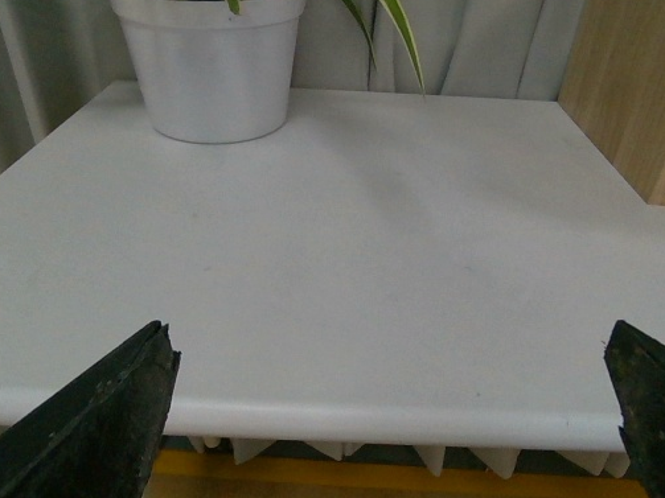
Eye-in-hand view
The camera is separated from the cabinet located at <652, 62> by 0.456 m.
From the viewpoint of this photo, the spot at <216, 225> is 0.404 m away.
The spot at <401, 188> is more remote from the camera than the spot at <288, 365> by 0.176 m.
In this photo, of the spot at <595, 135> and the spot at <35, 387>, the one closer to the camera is the spot at <35, 387>.
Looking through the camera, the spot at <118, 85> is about 0.645 m away.
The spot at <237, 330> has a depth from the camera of 0.311 m.
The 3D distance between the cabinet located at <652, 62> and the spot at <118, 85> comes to 0.578 m.
